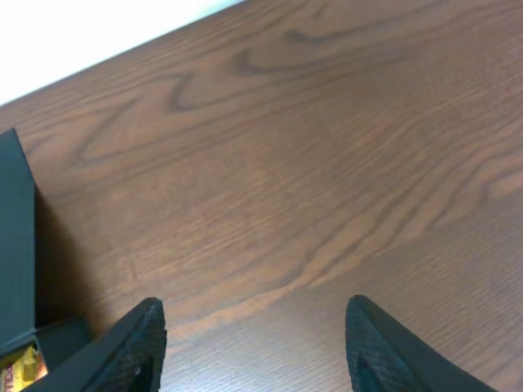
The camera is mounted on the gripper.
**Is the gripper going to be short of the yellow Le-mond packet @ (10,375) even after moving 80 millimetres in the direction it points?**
yep

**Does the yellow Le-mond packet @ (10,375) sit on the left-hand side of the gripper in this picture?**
yep

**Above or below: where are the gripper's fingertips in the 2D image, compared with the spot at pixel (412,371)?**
above

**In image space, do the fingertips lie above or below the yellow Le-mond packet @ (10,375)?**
above

